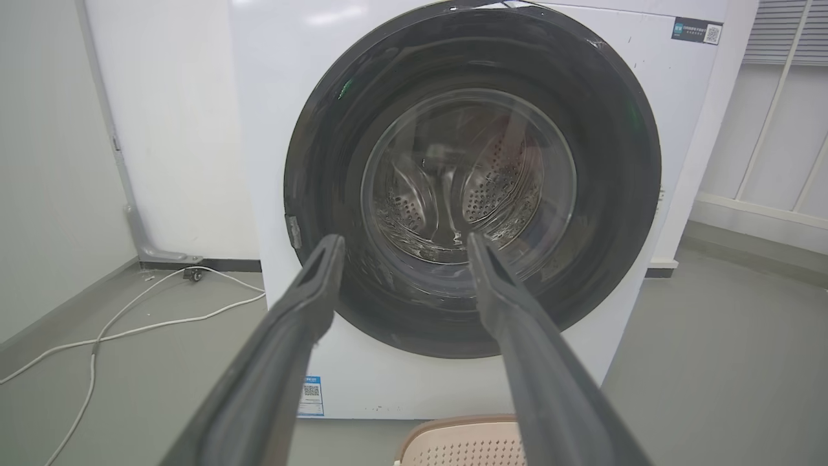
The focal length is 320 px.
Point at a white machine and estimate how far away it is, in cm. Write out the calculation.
Position in the image: (449, 118)
Edges: (254, 209), (656, 209)
Size in pixels = 656 − 254 = 402 px
Actual size ≈ 55.3 cm
Depth = focal length × actual size ÷ size in pixels = 320 × 55.3 ÷ 402 = 44.0 cm
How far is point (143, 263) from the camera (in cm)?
112.1
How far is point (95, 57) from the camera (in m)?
0.868
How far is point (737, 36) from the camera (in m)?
0.898
